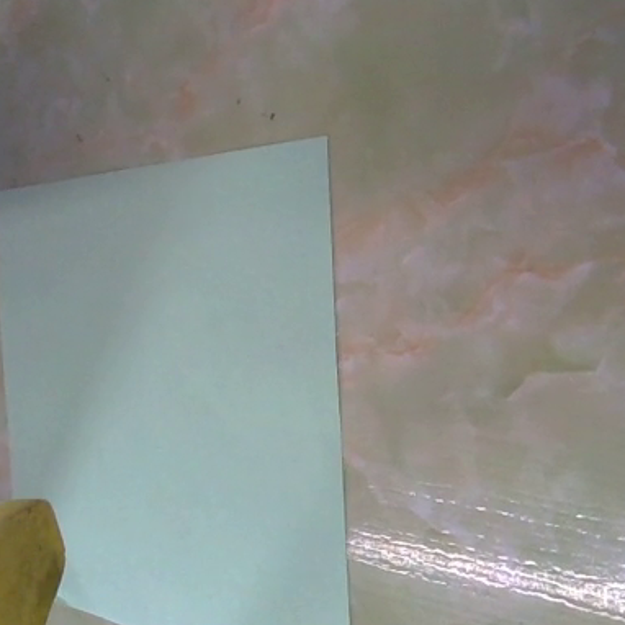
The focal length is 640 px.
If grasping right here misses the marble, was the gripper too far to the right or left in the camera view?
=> Left
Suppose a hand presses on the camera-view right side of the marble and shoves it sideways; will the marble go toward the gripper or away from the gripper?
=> Toward the gripper
